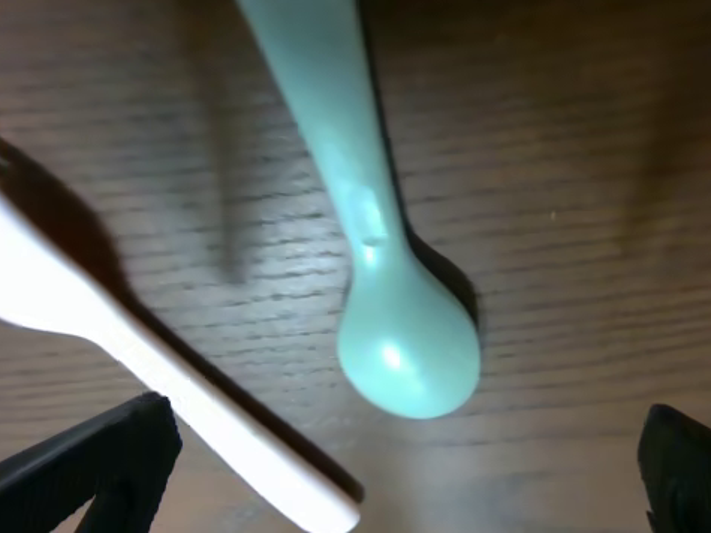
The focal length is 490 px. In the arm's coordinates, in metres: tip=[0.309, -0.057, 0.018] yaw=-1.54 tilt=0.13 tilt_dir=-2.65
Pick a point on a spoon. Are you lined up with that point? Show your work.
Spoon: at (374, 250)
Going straight down, the gripper lands at: (395, 361)
Error right in the picture ≈ -0.004 m
Error up in the picture ≈ 0.027 m
Picture right, in the arm's axes = (cos(yaw), sin(yaw)) = (cos(-1.54), sin(-1.54)) = (0.031, -1.000)
Picture up, in the arm's axes = (-sin(yaw), cos(yaw)) = (1.000, 0.031)
Move = error right * picture right + error up * picture up = -0.004 * (0.031, -1.000) + 0.027 * (1.000, 0.031) = (0.027, 0.005) m
New position = tip + move = (0.309, -0.057) + (0.027, 0.005) = (0.336, -0.052) m
Length of the move = sqrt(0.027^2 + 0.005^2) = 0.027 m
Lined up (within 0.02 m)? 0.027 >= 0.02, so no
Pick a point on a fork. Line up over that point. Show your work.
Fork: at (121, 339)
Going straight down, the gripper lands at: (395, 361)
Error right in the picture ≈ -0.066 m
Error up in the picture ≈ 0.003 m
Picture right, in the arm's axes = (cos(yaw), sin(yaw)) = (cos(-1.54), sin(-1.54)) = (0.031, -1.000)
Picture up, in the arm's axes = (-sin(yaw), cos(yaw)) = (1.000, 0.031)
Move = error right * picture right + error up * picture up = -0.066 * (0.031, -1.000) + 0.003 * (1.000, 0.031) = (0.001, 0.066) m
New position = tip + move = (0.309, -0.057) + (0.001, 0.066) = (0.310, 0.009) m
Length of the move = sqrt(0.001^2 + 0.066^2) = 0.066 m
Lined up before moving (within 0.02 m)? 0.066 >= 0.02, so no
